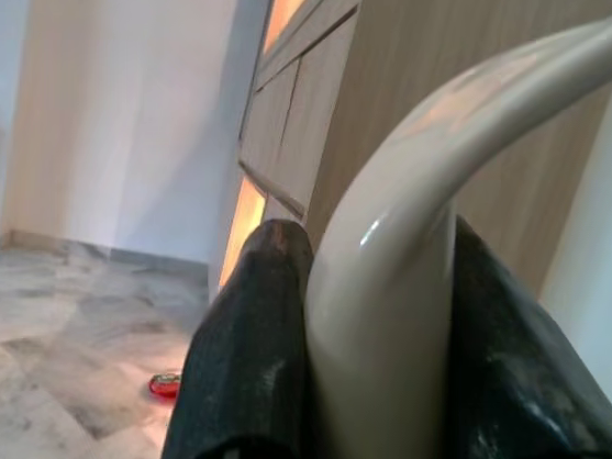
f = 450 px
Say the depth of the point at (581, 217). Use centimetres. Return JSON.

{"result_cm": 79.4}

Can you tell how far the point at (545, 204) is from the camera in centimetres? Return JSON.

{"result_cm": 77.5}

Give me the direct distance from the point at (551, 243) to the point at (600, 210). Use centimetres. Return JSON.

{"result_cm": 9.4}

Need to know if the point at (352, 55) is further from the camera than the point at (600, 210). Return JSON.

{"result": false}

